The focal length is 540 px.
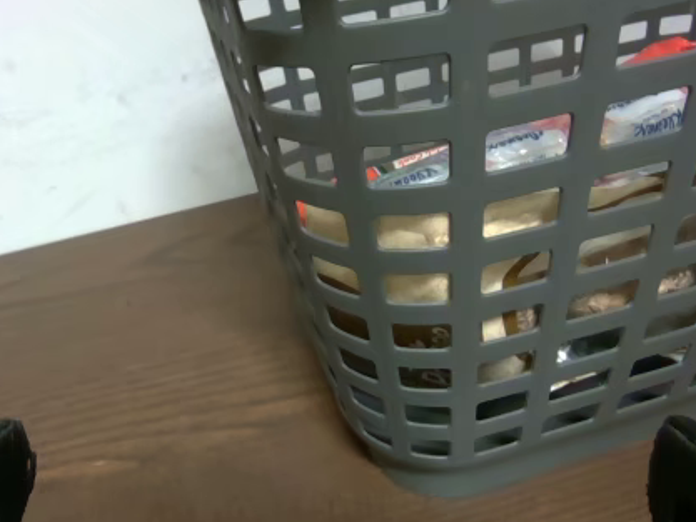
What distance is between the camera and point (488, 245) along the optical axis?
0.558 ft

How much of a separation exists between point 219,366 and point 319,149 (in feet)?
0.829

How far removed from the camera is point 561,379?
8.70 inches

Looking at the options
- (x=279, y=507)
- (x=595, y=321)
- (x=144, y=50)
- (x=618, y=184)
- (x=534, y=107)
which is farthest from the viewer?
(x=144, y=50)

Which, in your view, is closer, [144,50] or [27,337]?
[27,337]

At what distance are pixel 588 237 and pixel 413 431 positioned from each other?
0.105 m

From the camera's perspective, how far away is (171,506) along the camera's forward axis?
279 mm

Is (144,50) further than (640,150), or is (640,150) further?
(144,50)

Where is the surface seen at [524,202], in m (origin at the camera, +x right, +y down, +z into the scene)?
(0.053, -0.018, 0.171)

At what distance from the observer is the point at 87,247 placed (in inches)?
21.66

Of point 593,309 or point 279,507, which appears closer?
point 593,309

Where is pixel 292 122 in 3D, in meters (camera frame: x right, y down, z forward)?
(-0.016, -0.040, 0.154)

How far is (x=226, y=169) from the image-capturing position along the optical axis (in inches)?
23.52

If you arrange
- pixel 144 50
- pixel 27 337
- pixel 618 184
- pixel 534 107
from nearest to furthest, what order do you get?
pixel 534 107
pixel 618 184
pixel 27 337
pixel 144 50

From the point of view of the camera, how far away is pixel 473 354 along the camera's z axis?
198 mm

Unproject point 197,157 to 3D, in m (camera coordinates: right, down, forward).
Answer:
(-0.165, -0.114, 0.581)

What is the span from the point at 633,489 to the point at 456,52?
0.237 m

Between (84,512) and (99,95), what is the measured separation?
15.82 inches

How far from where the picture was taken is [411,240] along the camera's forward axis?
17.1 cm

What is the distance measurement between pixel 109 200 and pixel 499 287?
502 mm

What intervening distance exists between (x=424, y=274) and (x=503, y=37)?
7.1 cm

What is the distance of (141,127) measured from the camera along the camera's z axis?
54.7 cm

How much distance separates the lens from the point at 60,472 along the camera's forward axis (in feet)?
0.991
